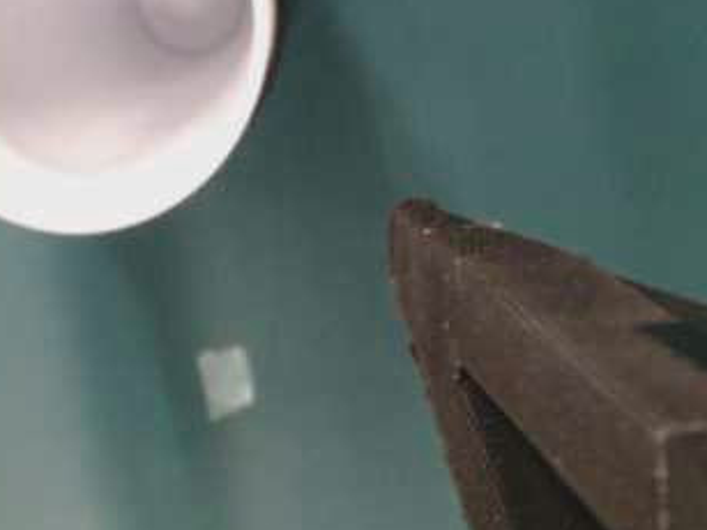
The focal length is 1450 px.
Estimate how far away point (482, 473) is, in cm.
10.6
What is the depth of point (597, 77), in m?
0.36
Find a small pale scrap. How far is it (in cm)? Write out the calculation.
Location: (229, 381)
Edges: (221, 348), (234, 414)
Apparent span = sqrt((234 - 221)^2 + (414 - 348)^2) = 67 px
Physical span ≈ 1.8 cm
Distance from the camera = focal length * physical span / apparent span = 1450 * 1.8 / 67 = 39.0 cm
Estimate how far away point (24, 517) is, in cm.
38.3
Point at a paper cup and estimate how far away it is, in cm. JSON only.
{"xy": [79, 10], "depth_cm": 34.1}
